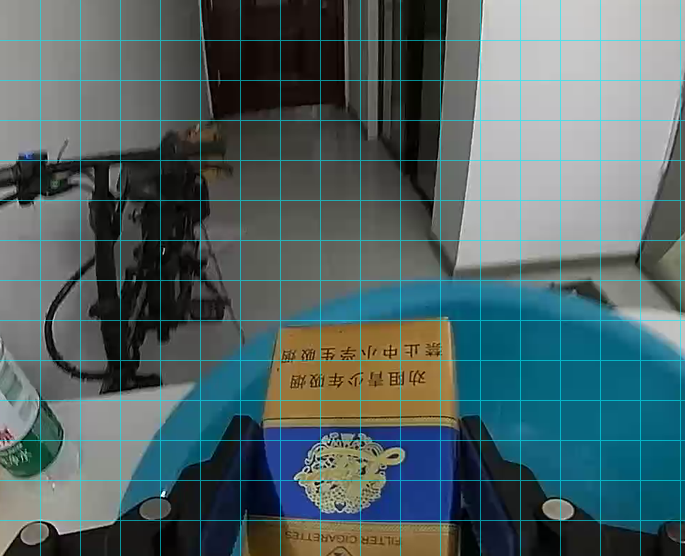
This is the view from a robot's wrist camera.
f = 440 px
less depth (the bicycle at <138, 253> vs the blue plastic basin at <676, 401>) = blue plastic basin
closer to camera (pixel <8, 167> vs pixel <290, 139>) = pixel <8, 167>
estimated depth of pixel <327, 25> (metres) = 3.37
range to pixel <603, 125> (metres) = 1.32
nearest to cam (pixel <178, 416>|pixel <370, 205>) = pixel <178, 416>
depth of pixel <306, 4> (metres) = 3.23
